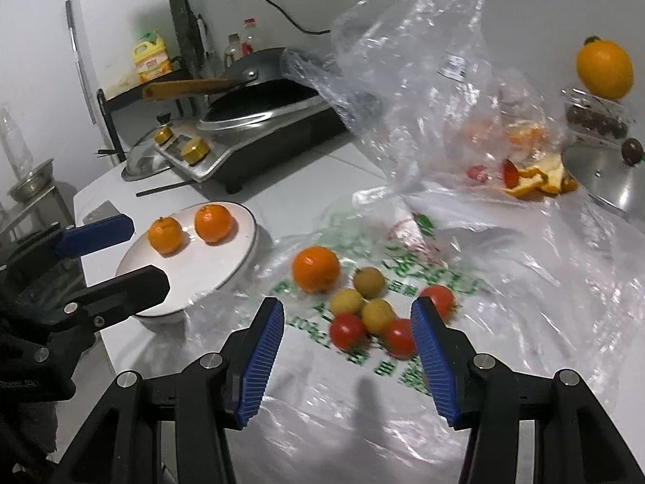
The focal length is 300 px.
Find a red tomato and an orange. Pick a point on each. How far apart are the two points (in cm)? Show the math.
Red tomato: at (346, 331), depth ≈ 19.7 cm
Orange: at (317, 266), depth ≈ 23.7 cm
Offset across the image ≈ 4.6 cm
Depth offset = 23.7 − 19.7 = 4.0 cm
Straight-line distance = √(offset across the image² + depth offset²) = √(4.6² + 4.0²) = 6.1 cm
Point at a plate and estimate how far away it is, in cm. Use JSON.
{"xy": [200, 269], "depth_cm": 28.8}
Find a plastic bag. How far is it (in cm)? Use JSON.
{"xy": [409, 79], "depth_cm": 31.3}
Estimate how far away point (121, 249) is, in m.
0.35
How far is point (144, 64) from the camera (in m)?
0.85
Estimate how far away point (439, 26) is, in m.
0.27
